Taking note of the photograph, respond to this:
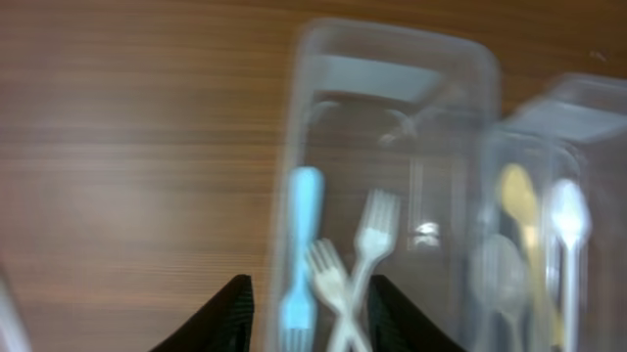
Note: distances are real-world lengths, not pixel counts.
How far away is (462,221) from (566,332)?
14.1 centimetres

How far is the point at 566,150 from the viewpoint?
0.316 metres

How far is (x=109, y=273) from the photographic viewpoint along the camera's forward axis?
0.863 ft

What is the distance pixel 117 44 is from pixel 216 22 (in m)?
0.092

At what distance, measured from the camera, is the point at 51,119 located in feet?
0.903

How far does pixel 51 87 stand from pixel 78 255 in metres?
0.151

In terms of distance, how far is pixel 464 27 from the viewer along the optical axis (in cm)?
32.8

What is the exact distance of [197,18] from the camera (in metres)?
0.301

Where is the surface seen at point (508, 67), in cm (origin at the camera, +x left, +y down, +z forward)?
(-20.2, -11.3, 32.7)

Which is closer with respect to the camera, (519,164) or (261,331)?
(261,331)

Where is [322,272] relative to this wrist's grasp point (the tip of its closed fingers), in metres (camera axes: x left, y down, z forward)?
(-0.009, 0.050, 0.183)

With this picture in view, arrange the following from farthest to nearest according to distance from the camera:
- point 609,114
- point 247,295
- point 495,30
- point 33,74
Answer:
1. point 495,30
2. point 33,74
3. point 609,114
4. point 247,295

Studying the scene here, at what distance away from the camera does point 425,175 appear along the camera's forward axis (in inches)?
11.85

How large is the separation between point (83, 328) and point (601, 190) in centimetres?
49.3

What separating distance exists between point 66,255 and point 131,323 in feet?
0.258

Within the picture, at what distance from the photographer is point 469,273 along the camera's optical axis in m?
0.292

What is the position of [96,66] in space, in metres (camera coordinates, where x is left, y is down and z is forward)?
(0.197, -0.101, 0.286)

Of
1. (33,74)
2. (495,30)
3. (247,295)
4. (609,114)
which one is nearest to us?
(247,295)

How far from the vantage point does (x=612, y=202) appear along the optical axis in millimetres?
317

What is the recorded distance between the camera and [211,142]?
286 millimetres

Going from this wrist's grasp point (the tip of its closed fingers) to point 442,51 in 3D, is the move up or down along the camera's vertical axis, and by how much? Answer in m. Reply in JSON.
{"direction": "up", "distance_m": 0.120}

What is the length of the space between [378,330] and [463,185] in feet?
0.841

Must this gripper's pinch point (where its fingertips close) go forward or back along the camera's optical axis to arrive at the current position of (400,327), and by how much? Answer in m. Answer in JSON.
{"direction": "back", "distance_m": 0.032}

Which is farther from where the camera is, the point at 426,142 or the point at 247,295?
the point at 426,142

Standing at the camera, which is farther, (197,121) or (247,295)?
(197,121)

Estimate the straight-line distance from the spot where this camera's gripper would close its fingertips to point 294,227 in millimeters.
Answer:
185

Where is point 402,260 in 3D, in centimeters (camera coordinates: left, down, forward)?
(-8.0, 7.6, 28.8)
